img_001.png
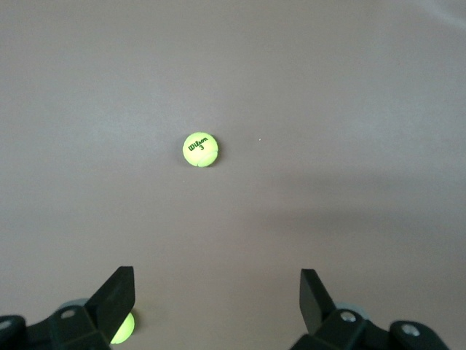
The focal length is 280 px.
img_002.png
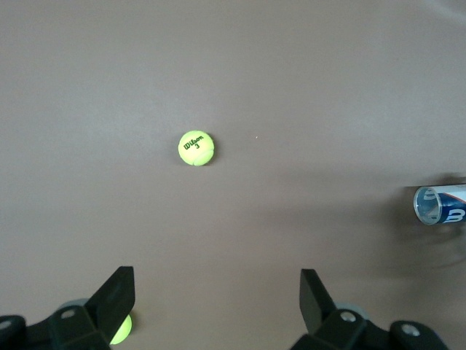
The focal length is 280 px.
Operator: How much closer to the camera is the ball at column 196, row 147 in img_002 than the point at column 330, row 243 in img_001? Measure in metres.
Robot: 0.086
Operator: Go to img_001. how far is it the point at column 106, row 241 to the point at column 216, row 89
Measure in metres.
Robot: 0.405
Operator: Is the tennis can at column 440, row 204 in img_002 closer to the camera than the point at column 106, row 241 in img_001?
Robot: Yep
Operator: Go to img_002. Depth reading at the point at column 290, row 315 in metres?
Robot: 0.623
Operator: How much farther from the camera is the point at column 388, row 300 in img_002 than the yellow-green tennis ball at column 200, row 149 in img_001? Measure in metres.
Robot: 0.085
